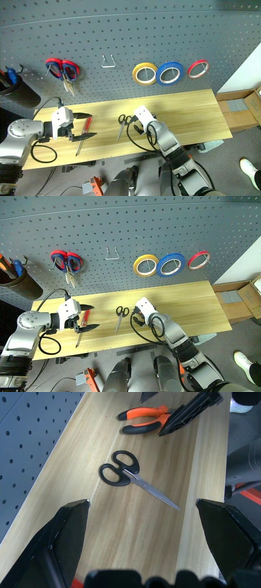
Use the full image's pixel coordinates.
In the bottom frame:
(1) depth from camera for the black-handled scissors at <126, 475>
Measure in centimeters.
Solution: I'd say 25.0 cm.
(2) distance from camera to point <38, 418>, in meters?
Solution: That's 0.230 m.
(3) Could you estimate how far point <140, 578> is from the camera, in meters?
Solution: I'd estimate 0.047 m.
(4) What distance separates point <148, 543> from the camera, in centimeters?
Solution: That's 22.0 cm.
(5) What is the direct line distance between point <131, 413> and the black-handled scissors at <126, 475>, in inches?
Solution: Around 4.9 in.
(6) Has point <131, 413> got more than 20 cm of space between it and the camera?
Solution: Yes
